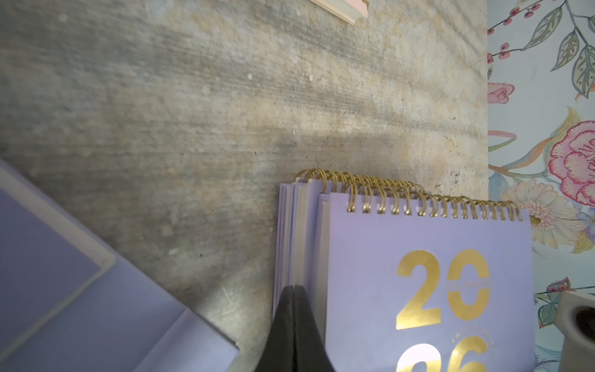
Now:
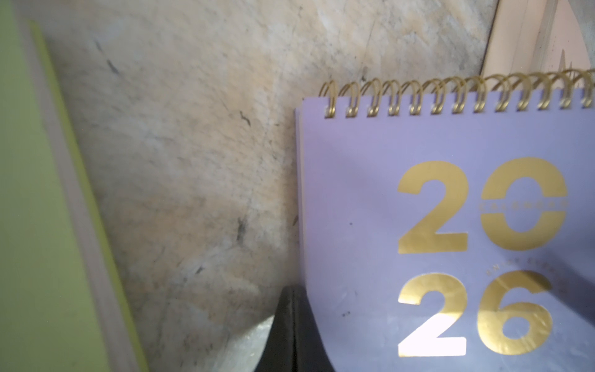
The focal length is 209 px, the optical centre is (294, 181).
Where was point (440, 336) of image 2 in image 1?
out of view
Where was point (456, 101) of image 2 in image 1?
moved
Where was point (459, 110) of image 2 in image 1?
moved
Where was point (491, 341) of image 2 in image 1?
out of view
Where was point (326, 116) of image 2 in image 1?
moved
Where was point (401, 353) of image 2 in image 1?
out of view
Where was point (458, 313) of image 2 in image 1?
out of view
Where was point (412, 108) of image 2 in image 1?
moved
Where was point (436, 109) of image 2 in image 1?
moved
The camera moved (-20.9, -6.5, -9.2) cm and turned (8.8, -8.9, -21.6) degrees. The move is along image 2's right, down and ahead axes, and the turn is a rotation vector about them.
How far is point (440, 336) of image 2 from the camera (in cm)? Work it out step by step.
Same point in image 1: out of view, so can't triangulate
Depth by eye ≈ 9.1 cm
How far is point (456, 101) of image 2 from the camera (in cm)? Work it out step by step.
Same point in image 1: it moved, so can't triangulate
Depth by eye ≈ 8.0 cm
